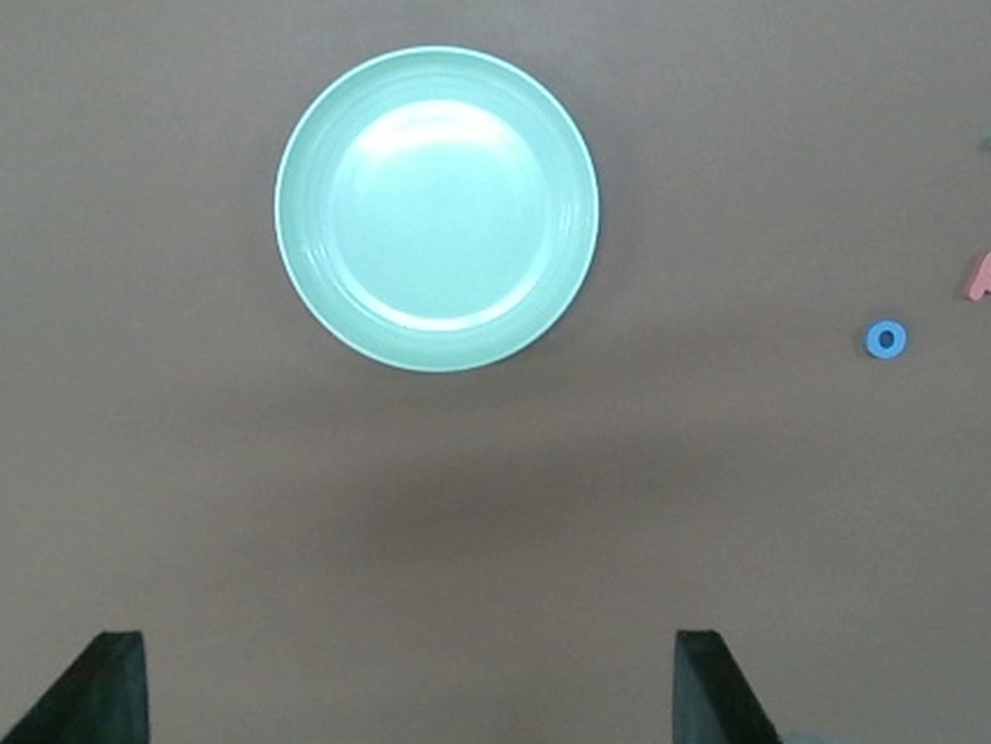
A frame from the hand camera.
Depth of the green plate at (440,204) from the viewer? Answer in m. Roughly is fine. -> 0.56 m
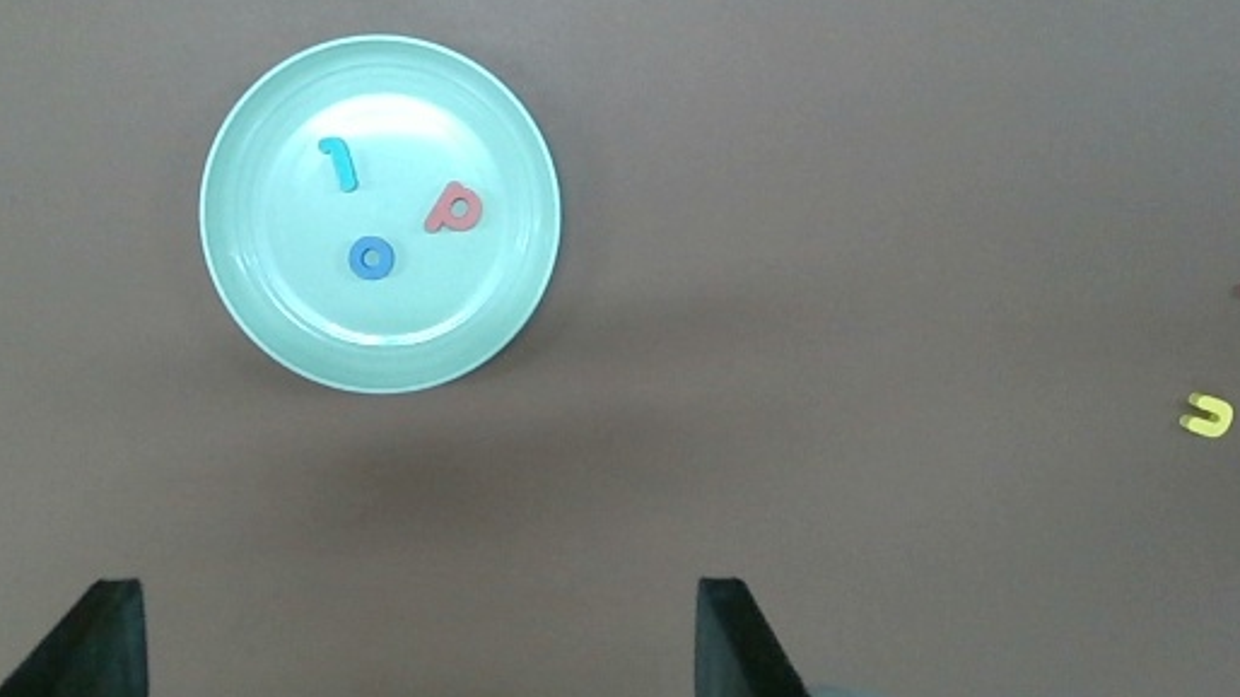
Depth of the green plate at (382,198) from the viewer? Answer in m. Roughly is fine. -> 0.53 m
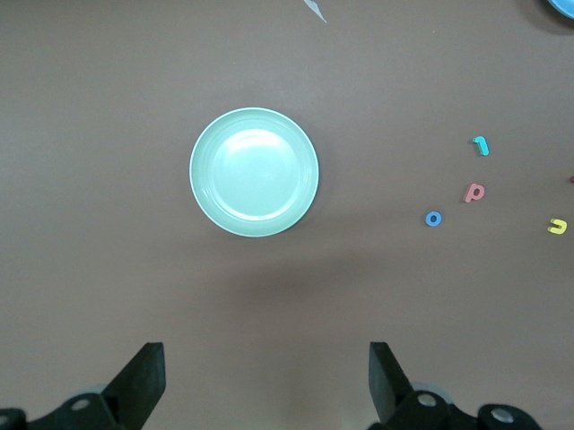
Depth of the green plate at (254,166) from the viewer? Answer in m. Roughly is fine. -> 0.55 m
